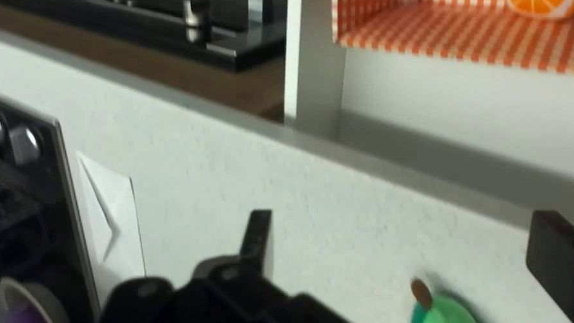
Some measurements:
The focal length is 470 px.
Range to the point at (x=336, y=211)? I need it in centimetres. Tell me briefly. It's 36.8 cm away.
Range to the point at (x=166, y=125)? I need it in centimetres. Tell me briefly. It's 44.7 cm away.
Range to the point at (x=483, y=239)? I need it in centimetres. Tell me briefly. It's 30.1 cm away.
